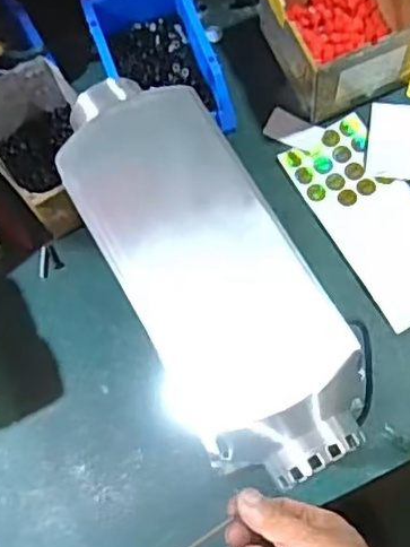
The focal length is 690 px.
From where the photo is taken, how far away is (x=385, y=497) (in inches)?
52.41

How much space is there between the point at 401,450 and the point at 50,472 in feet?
1.192

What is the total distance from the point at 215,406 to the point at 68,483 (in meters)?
0.218

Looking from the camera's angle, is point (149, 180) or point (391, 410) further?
point (391, 410)

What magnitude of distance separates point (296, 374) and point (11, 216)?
408mm

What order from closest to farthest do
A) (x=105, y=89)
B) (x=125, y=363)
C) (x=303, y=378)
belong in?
1. (x=303, y=378)
2. (x=105, y=89)
3. (x=125, y=363)

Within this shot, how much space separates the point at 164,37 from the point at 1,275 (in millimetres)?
330

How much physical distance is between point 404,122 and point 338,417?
0.395 m

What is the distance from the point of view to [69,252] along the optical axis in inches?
31.12

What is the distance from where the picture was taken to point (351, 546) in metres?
0.428

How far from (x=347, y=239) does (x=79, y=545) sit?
0.430m

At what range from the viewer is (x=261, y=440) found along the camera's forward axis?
52.8cm

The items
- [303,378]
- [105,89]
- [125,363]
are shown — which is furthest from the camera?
[125,363]

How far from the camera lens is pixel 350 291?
0.735 metres

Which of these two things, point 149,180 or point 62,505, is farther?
point 62,505

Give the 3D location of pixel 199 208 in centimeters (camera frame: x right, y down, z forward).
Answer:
(-0.4, -5.1, 57.6)

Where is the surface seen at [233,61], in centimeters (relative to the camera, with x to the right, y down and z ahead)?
(3.6, -25.1, 87.1)

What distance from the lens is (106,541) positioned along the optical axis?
2.240ft

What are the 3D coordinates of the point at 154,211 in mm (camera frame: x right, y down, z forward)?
(-41, -48, 578)

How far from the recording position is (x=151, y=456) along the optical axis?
0.705 metres

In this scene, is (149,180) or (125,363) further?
(125,363)

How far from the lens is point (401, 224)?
2.494 ft

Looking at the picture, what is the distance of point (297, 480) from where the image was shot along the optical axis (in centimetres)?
52.8
